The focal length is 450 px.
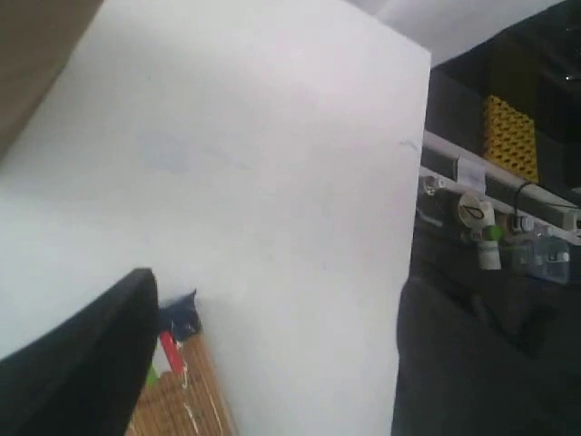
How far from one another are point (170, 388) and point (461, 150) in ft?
3.96

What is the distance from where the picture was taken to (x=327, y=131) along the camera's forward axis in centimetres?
52.2

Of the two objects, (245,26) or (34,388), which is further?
(245,26)

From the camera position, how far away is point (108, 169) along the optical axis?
15.72 inches

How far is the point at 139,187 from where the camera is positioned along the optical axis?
40.9cm

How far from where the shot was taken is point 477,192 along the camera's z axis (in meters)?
1.33

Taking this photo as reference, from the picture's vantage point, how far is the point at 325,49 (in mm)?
545

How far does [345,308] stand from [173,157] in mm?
242

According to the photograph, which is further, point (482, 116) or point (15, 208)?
point (482, 116)

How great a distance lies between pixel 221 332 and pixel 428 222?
0.92 metres

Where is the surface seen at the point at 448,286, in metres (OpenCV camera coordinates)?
(0.458, 0.251, 1.290)

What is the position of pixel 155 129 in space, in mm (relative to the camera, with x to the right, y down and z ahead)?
(-127, -66, 426)

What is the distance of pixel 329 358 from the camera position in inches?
18.52

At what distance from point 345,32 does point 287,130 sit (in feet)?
0.55

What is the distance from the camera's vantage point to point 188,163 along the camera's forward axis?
0.44 meters

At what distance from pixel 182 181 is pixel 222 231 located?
0.06 m

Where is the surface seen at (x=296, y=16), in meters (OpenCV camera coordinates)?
(0.009, -0.216, 0.535)

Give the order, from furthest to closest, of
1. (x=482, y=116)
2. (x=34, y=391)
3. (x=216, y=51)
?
1. (x=482, y=116)
2. (x=216, y=51)
3. (x=34, y=391)

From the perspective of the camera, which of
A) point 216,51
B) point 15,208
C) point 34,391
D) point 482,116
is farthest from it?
point 482,116

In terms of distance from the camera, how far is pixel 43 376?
0.238 feet

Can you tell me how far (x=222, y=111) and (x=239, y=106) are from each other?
0.02 metres

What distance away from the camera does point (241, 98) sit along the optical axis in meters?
0.48
